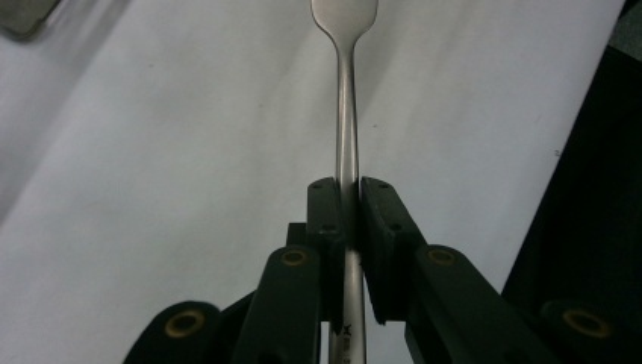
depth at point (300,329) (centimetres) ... 5.0
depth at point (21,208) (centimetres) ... 14.2
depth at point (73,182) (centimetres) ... 14.5
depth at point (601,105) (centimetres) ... 24.2
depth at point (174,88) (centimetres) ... 15.2
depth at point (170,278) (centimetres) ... 14.5
